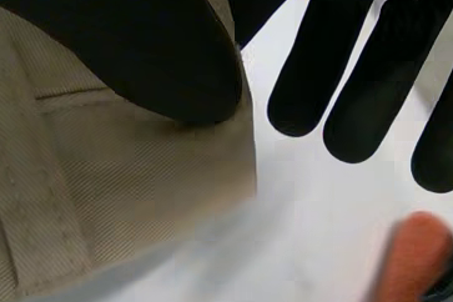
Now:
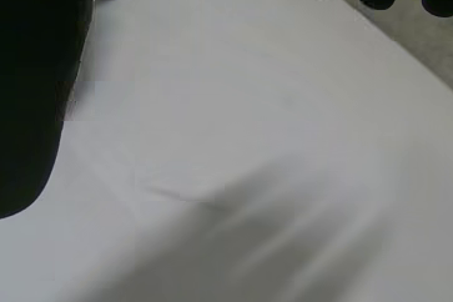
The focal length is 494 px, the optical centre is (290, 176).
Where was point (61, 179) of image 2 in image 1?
out of view
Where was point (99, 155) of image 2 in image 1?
out of view
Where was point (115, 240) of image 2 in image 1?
out of view
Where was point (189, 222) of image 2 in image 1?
out of view
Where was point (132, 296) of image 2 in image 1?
out of view
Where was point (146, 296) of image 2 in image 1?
out of view
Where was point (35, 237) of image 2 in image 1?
out of view
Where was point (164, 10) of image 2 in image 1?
out of view
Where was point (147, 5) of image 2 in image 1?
out of view
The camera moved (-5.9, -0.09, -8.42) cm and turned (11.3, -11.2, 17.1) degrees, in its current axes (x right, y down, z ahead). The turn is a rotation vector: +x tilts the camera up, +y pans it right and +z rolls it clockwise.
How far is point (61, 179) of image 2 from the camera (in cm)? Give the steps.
Same point in image 1: out of view, so can't triangulate
Depth by eye ≈ 23.1 cm
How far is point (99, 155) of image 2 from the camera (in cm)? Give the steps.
Same point in image 1: out of view, so can't triangulate
Depth by eye ≈ 25.3 cm
